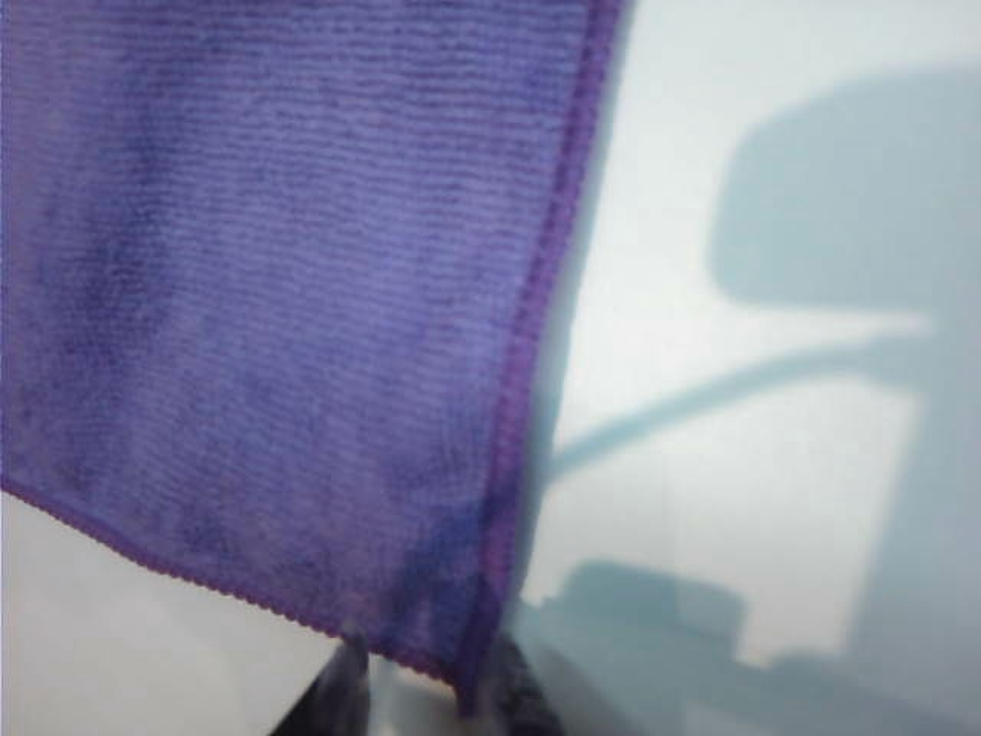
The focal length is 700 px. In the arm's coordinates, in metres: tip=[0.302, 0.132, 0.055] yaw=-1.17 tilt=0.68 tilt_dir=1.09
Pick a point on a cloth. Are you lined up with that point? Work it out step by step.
Cloth: at (287, 215)
Going straight down, the gripper lands at: (499, 592)
Offset right in the image ≈ -0.043 m
Offset up in the image ≈ 0.063 m
Image right, in the arm's axes = (cos(yaw), sin(yaw)) = (cos(-1.17), sin(-1.17)) = (0.390, -0.921)
Image up, in the arm's axes = (-sin(yaw), cos(yaw)) = (0.921, 0.390)
Move = offset right × image right + offset up × image up = -0.043 × (0.390, -0.921) + 0.063 × (0.921, 0.390) = (0.041, 0.064) m
New position = tip + move = (0.302, 0.132) + (0.041, 0.064) = (0.343, 0.196) m
Length of the move = √(0.041² + 0.064²) = 0.076 m
Lined up (within 0.02 m)? 0.076 ≥ 0.02, so no
